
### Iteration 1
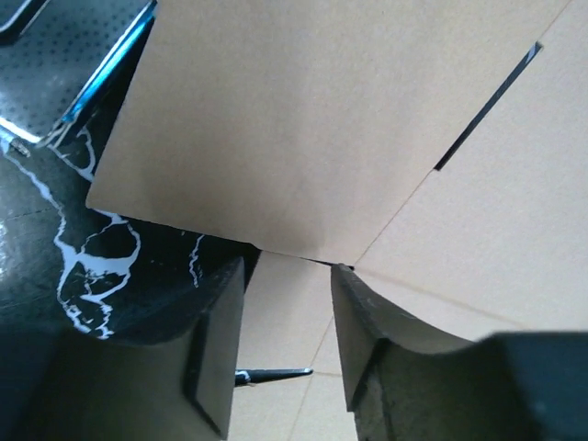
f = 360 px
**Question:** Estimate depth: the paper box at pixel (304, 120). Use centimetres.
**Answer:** Approximately 13.0 centimeters.

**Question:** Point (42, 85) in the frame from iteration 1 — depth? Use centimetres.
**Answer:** 7.6 centimeters or so.

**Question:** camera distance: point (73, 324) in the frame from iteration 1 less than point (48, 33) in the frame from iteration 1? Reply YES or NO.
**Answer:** NO


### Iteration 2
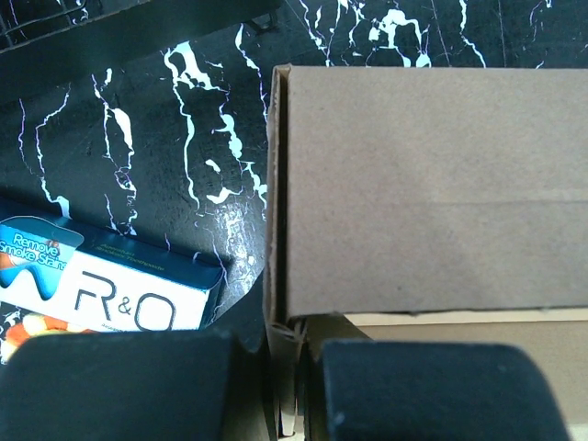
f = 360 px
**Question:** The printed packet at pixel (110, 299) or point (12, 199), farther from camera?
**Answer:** It's point (12, 199).

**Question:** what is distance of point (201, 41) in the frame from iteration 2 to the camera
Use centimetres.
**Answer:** Point (201, 41) in the frame from iteration 2 sits about 22.2 centimeters away.

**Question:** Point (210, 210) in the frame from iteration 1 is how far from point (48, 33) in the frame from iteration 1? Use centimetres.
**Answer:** approx 7.3 centimeters

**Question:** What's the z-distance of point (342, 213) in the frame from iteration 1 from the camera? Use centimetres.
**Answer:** Somewhere near 15.7 centimeters.

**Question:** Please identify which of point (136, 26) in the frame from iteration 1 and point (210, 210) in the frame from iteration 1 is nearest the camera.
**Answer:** Point (136, 26) in the frame from iteration 1.

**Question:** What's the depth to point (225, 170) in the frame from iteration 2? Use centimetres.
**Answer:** 23.5 centimeters from the camera.

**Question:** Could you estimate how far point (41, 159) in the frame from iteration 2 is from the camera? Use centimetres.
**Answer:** 24.0 centimeters or so.

